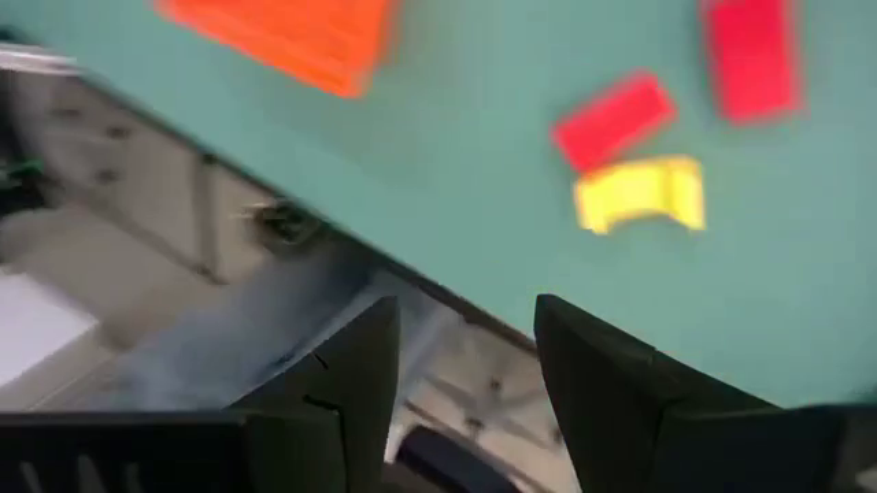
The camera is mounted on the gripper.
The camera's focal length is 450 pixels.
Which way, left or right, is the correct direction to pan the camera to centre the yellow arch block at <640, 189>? Right
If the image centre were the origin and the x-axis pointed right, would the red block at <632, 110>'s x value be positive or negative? Positive
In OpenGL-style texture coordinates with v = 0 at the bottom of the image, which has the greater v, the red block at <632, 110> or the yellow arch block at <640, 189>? The red block
